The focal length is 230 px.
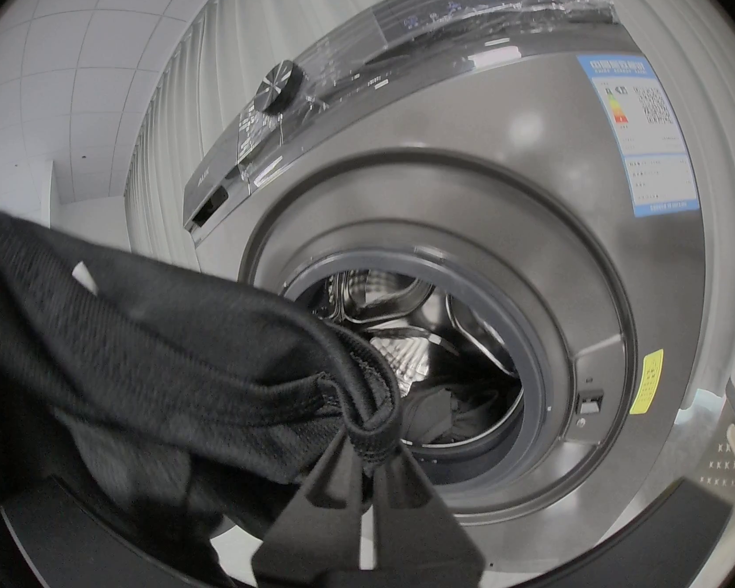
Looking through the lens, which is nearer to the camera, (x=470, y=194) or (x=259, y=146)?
(x=470, y=194)

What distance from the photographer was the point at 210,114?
808mm

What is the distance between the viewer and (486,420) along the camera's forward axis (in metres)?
0.302

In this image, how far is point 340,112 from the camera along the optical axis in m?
0.151

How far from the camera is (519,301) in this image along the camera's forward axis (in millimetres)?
142

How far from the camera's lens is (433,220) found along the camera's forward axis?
0.157 m

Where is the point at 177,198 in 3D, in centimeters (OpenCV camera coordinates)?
(-123.0, -63.4, 114.6)

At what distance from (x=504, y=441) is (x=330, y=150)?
341mm

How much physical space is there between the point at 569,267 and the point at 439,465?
11.51 inches

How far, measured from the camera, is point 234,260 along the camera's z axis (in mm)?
274

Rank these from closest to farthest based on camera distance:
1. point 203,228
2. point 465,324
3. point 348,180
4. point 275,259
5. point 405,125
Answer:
1. point 405,125
2. point 348,180
3. point 275,259
4. point 203,228
5. point 465,324

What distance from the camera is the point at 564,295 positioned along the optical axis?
0.407ft

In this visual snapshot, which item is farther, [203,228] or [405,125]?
[203,228]

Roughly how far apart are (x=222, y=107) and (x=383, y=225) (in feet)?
3.941

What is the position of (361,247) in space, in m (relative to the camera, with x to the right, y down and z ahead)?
(-0.005, -0.039, 0.187)

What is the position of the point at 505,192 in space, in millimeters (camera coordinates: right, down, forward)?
(87, -64, 125)

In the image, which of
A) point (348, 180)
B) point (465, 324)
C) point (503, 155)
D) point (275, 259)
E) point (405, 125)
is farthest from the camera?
point (465, 324)

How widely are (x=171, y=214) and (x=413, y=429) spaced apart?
1.888 metres

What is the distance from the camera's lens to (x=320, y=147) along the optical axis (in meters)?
0.169

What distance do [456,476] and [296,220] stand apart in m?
0.343

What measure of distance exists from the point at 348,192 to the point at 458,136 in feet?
0.311

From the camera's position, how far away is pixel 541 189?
111mm

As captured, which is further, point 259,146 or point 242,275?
point 242,275
